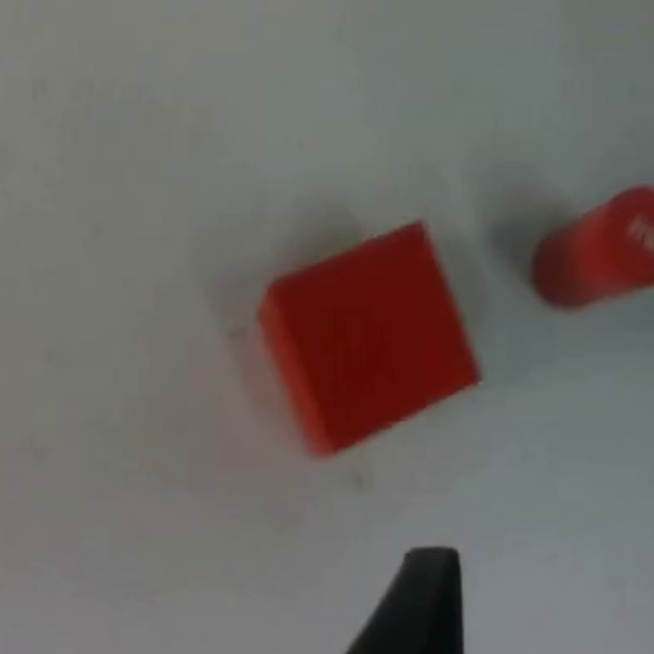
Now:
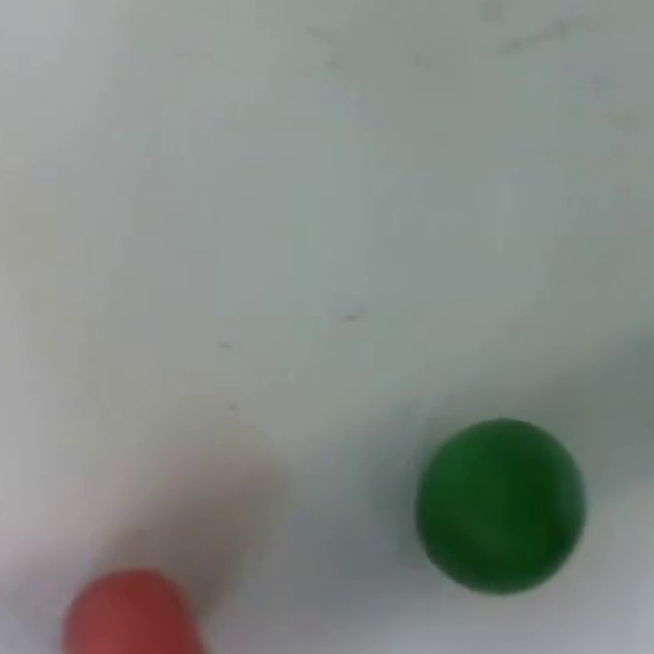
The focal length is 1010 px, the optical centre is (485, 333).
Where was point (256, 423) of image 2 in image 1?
[649, 153]
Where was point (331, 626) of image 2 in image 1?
out of view
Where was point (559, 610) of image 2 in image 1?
out of view
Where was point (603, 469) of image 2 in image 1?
out of view
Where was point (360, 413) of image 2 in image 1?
out of view
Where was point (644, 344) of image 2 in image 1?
out of view
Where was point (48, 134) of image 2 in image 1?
out of view
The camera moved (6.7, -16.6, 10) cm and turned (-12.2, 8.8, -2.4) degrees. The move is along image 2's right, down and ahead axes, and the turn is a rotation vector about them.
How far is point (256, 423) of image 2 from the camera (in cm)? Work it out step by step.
Match in image 1: (649, 153)
Lens distortion: small
Corrected for the turn = (649, 153) rotated by (12.2, -8.8, 2.4) degrees = (510, -73)
Shift in y = -73 - 423 = -496 px
Pixels from centre = -73 - 333 = -406 px
Depth = (focal length * move down - pixels from centre * move ahead) / shift = (1010 * (-16.6) - (-406) * 10) / (-496) = (-16766 - (-4060)) / (-496) = -12706 / (-496) = 25.6 cm
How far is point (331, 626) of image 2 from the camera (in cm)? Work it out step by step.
Match in image 1: out of view, so can't triangulate
Depth: about 27.1 cm
